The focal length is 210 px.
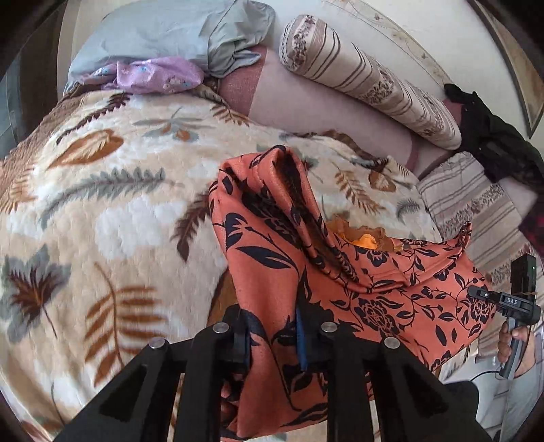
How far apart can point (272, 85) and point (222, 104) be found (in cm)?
14.4

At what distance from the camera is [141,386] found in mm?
47

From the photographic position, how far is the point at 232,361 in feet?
0.217

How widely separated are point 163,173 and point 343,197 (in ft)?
1.172

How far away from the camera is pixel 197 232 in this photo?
0.259m

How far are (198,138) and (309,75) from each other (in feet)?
1.140

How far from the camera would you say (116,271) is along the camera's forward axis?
0.602ft

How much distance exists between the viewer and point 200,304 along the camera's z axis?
0.209 meters

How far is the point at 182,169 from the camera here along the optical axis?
0.305 meters

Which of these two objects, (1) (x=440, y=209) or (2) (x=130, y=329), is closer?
(2) (x=130, y=329)

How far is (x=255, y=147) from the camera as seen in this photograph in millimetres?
422

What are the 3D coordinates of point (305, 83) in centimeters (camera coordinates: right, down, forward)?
(9.6, -42.1, 46.7)

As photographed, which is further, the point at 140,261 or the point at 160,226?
the point at 160,226

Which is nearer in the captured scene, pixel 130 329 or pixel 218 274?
pixel 130 329

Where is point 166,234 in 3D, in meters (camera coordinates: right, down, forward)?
(-0.131, 0.001, 0.239)

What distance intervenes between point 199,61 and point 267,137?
0.924 ft

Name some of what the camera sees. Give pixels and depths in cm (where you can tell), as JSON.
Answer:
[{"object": "leaf-print blanket", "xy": [101, 211], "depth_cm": 21.2}, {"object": "orange floral garment", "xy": [340, 272]}, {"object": "striped bolster", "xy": [367, 81], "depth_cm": 39.1}, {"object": "grey pillow", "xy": [163, 30]}]

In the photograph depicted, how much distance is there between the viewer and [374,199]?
49.6 centimetres
